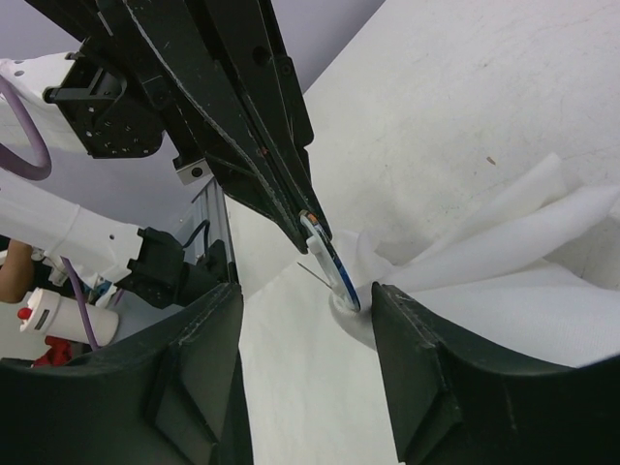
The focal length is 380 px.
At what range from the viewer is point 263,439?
395 mm

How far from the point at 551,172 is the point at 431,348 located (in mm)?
232

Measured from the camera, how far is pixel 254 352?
46.4cm

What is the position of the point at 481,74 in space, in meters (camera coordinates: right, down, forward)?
(0.180, -0.163, 0.392)

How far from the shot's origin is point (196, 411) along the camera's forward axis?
0.314 ft

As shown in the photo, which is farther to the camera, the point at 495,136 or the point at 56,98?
the point at 495,136

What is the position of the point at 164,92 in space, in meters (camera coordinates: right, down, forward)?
(-0.064, -0.061, 0.168)

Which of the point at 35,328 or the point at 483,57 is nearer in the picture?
the point at 483,57

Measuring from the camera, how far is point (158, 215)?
81.7cm

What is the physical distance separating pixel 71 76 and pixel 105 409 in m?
0.275

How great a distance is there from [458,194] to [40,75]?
34.9 centimetres

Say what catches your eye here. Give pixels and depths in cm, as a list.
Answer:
- brooch (329, 260): 13.4 cm
- red cap (24, 313): 69.9 cm

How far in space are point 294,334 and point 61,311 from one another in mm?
544

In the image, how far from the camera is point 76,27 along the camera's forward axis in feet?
0.712

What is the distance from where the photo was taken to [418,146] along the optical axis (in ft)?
1.357

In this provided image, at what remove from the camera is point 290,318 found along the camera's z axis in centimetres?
44.4

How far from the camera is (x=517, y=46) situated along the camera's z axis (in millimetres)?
374

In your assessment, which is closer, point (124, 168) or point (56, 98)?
point (56, 98)
